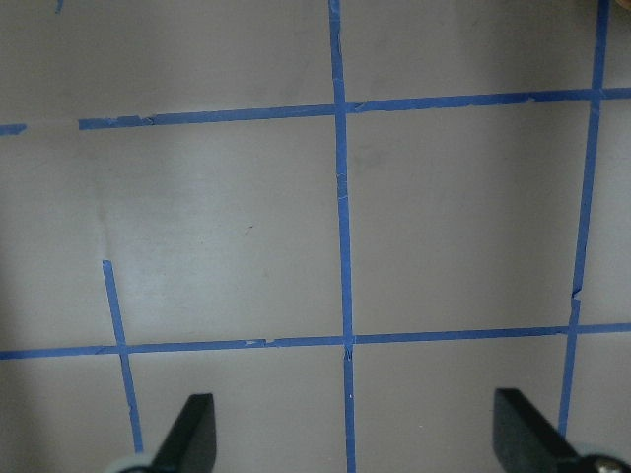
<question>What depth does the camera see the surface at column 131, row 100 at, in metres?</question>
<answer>0.427 metres</answer>
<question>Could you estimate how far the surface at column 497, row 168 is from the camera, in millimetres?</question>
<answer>439 millimetres</answer>
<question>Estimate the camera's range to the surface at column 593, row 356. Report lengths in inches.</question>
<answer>19.3 inches</answer>
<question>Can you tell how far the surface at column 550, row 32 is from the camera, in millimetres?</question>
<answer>407 millimetres</answer>
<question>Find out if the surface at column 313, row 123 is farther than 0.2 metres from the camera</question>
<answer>yes</answer>
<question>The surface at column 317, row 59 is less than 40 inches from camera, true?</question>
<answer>yes</answer>
